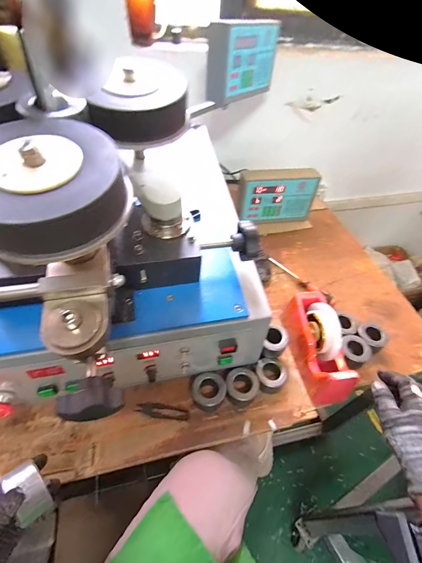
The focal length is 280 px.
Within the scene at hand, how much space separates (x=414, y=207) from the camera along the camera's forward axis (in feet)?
4.648

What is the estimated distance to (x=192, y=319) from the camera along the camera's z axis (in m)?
0.414

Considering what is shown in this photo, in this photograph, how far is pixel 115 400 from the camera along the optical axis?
0.935 feet

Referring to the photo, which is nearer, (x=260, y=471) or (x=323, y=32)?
(x=260, y=471)

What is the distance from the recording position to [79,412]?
0.868 ft

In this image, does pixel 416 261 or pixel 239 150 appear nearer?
pixel 239 150

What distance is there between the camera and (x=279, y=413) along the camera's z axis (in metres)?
0.510

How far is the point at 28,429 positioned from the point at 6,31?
1.761 ft

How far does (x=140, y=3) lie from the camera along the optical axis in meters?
0.639

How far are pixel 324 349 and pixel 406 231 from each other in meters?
1.355

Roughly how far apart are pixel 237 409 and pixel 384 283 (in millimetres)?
511

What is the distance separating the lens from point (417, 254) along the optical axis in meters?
1.476

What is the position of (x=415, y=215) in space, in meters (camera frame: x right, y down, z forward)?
(1.066, -0.343, 1.436)

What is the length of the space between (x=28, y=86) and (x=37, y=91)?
0.041 feet

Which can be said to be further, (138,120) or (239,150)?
(239,150)

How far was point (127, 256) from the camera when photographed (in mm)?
377

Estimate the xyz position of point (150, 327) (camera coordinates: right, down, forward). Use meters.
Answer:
(-0.088, 0.066, 0.398)

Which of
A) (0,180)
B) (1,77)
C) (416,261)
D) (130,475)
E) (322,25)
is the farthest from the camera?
(416,261)

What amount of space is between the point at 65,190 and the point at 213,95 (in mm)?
611

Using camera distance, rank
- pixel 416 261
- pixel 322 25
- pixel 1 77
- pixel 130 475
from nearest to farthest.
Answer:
pixel 1 77 → pixel 322 25 → pixel 130 475 → pixel 416 261

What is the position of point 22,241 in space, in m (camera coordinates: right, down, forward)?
(-0.154, -0.033, 0.225)

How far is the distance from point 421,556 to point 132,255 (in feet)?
1.543

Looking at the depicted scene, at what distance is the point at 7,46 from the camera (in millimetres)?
244
